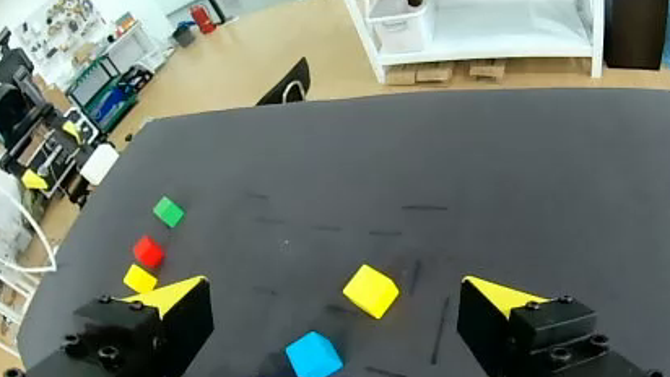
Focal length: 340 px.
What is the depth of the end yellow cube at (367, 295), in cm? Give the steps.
Actual size ~ 3.4 cm
Endpoints: (358, 308), (384, 274)
Apparent size = sqrt((384 - 358)**2 + (308 - 274)**2) = 43 px
Depth = focal length * actual size / apparent size = 340 * 3.4 / 43 = 26.9 cm
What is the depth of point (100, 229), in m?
0.545
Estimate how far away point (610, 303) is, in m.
0.191
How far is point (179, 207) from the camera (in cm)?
48.4
